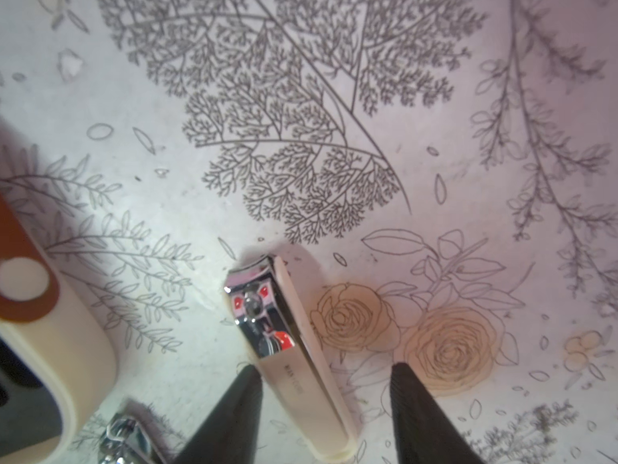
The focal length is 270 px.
1. Is the distance from the camera to the point at (123, 294) greater than the distance to the point at (238, 46)? Reply YES or NO.
YES.
2. distance camera the point at (567, 132)
Estimated at 7.6 cm.
3. From the camera, how far is the point at (484, 165)?
About 7.9 cm from the camera.
4. how far away is the point at (576, 218) from the camera in this shot
Close to 8.3 cm.
5. 4.3 cm — is the point at (395, 85) closer than that to the camera? Reply YES or NO.
NO.
6. How much is the distance from the point at (395, 85) to the point at (576, 218)?
7.3 cm or so.
